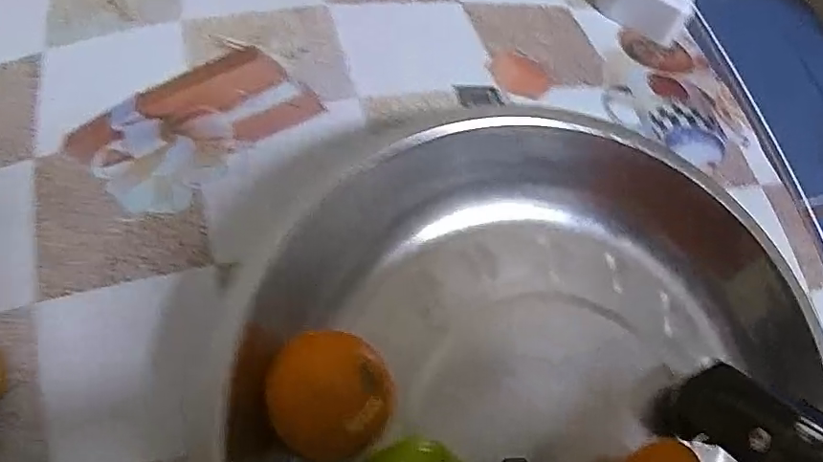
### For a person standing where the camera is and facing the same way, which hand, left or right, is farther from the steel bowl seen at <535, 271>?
Left

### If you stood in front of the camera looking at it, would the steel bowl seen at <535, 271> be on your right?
No

